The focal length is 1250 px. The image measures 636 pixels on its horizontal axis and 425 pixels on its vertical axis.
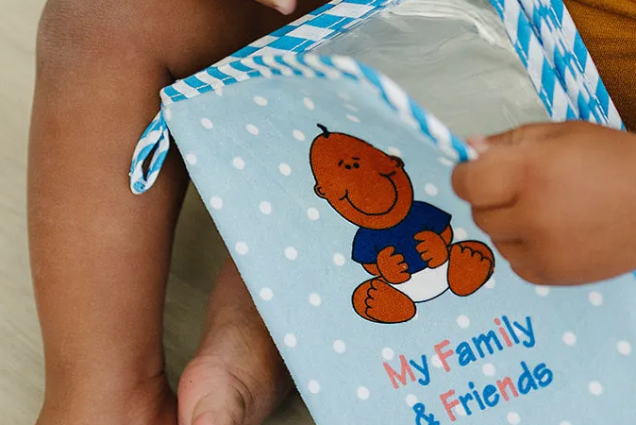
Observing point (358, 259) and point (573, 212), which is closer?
point (573, 212)

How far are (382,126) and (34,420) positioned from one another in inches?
12.2

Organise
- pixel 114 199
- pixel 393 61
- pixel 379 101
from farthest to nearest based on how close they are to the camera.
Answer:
pixel 114 199, pixel 393 61, pixel 379 101

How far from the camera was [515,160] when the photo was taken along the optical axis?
430mm

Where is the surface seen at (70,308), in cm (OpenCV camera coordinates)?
(-12, 5, 63)

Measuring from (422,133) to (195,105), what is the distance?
17cm

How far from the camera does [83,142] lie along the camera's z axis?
2.04ft

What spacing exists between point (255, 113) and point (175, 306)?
212 millimetres

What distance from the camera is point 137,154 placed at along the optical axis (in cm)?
60

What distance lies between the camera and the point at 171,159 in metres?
0.64

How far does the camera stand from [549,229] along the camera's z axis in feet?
1.44

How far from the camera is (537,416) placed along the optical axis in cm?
53

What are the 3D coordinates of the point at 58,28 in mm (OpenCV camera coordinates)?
(-130, -93, 636)

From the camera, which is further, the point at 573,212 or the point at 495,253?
the point at 495,253

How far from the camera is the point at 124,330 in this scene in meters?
0.64

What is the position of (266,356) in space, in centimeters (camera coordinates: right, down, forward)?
(-3, 7, 65)

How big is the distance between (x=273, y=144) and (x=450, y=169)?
0.32 feet

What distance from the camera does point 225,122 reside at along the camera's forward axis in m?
0.55

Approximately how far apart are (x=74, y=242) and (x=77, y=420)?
0.09m

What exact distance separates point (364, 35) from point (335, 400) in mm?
172

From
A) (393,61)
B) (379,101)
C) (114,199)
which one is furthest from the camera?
(114,199)

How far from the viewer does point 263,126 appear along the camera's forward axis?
540mm

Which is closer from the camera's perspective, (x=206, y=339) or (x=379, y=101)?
(x=379, y=101)
